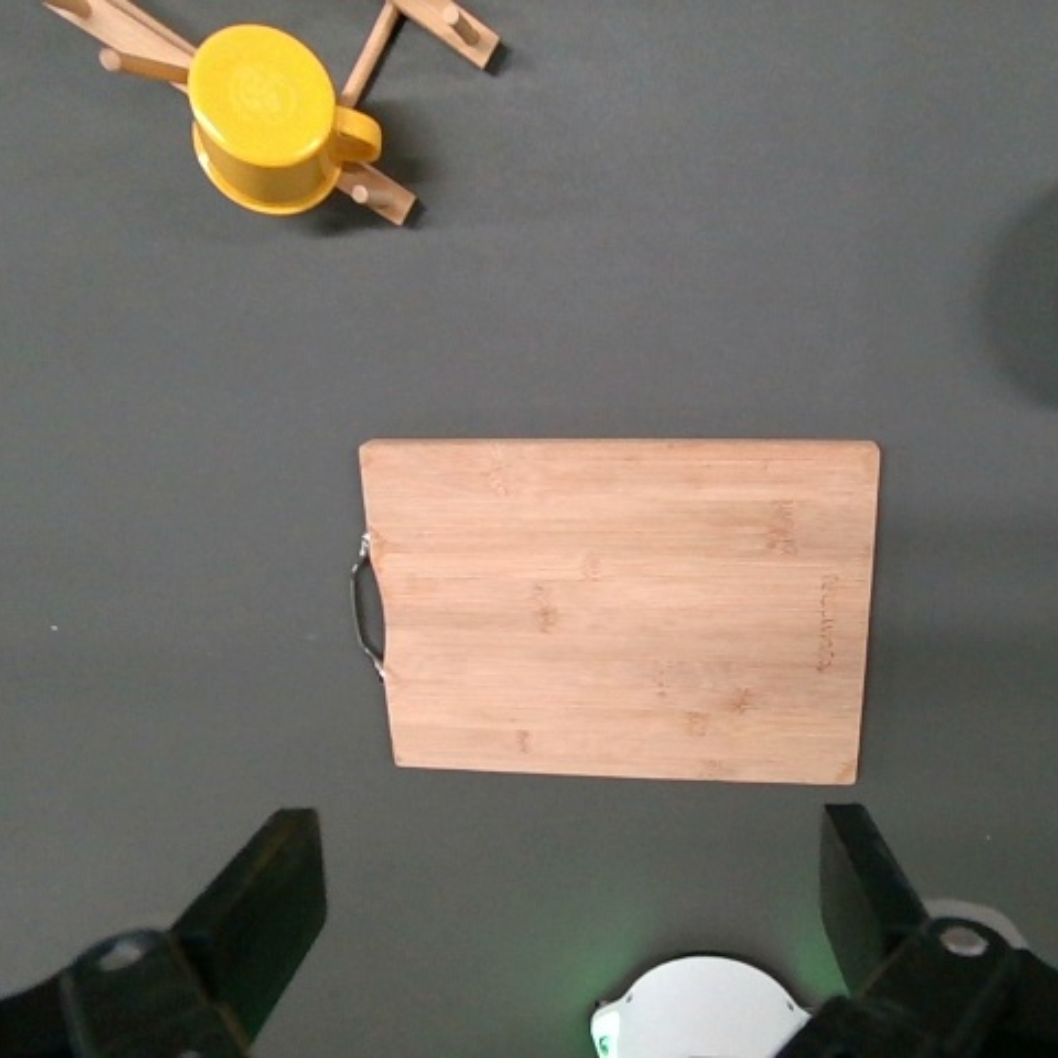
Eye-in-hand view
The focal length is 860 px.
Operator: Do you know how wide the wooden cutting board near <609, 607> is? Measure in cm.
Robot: 32
